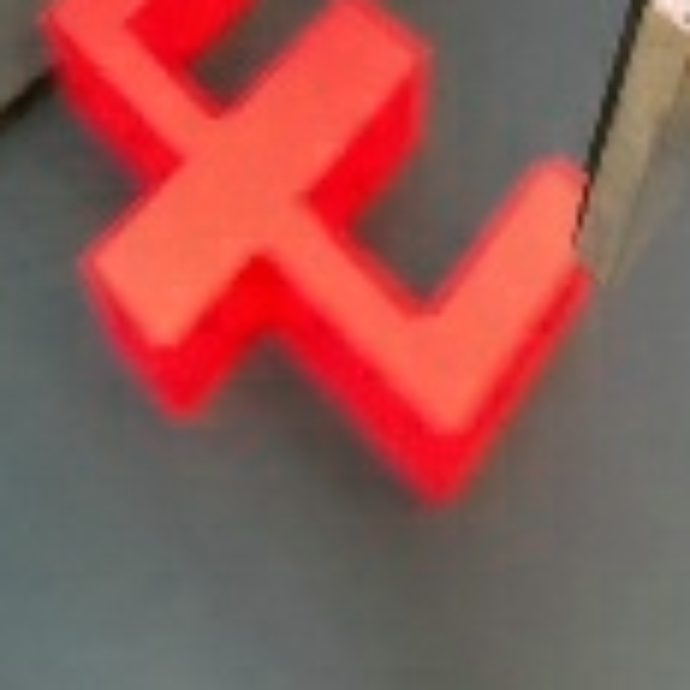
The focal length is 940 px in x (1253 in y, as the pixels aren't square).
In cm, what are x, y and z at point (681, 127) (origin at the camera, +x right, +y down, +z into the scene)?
(3.9, -1.9, 10.7)

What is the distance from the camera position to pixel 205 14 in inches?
11.70

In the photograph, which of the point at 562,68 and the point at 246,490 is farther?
the point at 562,68

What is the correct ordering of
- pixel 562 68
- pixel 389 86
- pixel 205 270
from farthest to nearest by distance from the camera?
pixel 562 68, pixel 389 86, pixel 205 270

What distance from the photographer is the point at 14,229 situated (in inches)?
10.95

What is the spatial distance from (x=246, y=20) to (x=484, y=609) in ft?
0.538

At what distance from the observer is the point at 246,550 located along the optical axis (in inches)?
9.47

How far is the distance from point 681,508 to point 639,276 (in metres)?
0.053

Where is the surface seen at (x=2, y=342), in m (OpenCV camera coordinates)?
(-0.096, -0.001, 0.264)

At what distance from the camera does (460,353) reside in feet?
0.743

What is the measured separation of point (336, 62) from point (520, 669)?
0.130 m

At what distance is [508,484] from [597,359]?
1.53 inches

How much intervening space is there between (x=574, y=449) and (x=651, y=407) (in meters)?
0.024

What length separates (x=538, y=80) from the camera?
297mm

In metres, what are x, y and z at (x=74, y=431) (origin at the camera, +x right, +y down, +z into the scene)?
(-0.072, 0.017, 0.253)

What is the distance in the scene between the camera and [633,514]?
0.242 m

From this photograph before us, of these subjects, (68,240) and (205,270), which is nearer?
(205,270)

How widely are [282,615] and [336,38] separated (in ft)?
0.397

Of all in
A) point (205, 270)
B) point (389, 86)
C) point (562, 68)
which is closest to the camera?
point (205, 270)

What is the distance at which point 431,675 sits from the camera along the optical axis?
0.750ft

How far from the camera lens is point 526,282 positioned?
0.767 feet

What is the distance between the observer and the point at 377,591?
9.30 inches

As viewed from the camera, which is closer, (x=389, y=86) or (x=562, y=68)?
(x=389, y=86)
